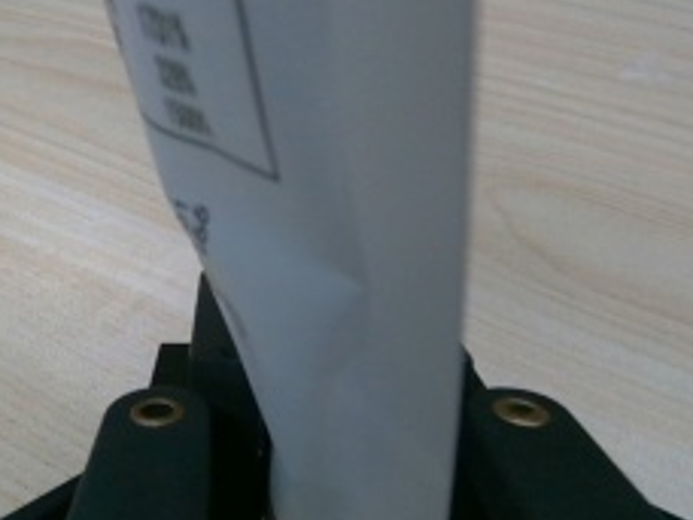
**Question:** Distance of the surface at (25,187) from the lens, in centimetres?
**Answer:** 17.0 centimetres

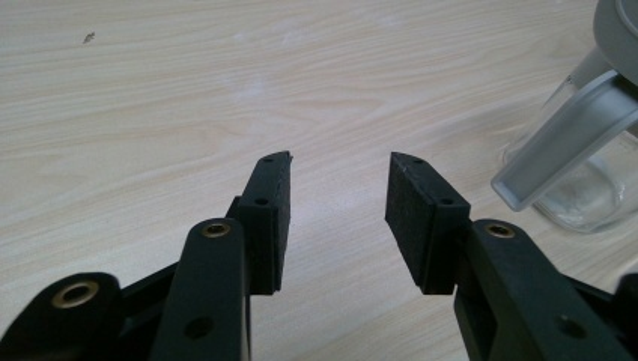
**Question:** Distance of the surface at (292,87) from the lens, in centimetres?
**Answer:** 24.7 centimetres

